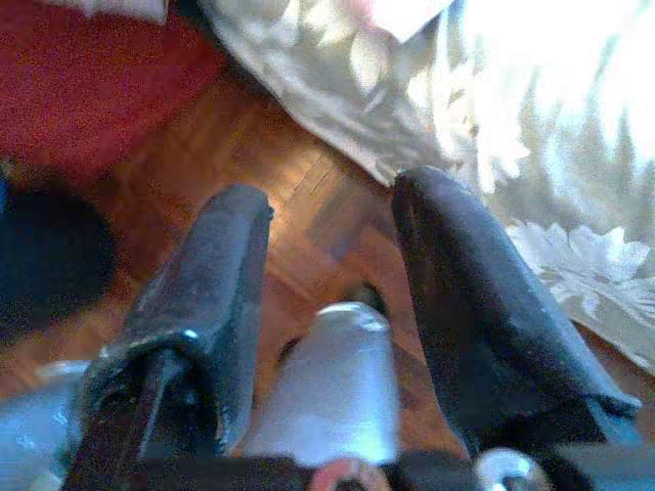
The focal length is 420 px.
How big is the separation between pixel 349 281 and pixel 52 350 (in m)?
0.607

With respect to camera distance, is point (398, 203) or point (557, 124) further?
point (557, 124)

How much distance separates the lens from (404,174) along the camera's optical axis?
0.096m

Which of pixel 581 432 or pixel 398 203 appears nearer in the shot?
pixel 581 432

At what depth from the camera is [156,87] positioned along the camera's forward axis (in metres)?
0.569

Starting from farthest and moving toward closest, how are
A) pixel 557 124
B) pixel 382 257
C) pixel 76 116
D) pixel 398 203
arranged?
pixel 382 257, pixel 76 116, pixel 557 124, pixel 398 203

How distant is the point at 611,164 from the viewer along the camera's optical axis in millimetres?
192

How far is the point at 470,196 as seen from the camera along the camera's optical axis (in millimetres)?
76

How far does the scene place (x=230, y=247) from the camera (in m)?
0.067

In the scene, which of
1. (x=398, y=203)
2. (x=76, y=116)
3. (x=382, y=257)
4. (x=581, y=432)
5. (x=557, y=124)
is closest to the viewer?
(x=581, y=432)

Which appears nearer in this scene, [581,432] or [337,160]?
[581,432]

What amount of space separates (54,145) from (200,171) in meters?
0.206

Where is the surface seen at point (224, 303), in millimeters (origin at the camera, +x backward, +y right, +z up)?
(-60, -15, -9)

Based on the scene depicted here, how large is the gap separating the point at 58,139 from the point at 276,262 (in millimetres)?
350

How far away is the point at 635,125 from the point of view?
18.8 cm

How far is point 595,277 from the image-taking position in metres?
0.278

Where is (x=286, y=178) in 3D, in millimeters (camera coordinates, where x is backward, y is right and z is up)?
(-656, -61, 104)

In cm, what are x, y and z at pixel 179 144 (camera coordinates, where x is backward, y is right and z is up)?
(-68.4, -24.3, 16.6)

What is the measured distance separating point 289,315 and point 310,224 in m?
0.155

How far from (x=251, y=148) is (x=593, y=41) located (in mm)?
539

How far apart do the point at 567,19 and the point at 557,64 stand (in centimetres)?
1.9

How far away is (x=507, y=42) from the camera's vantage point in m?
0.191

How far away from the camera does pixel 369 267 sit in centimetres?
64.6
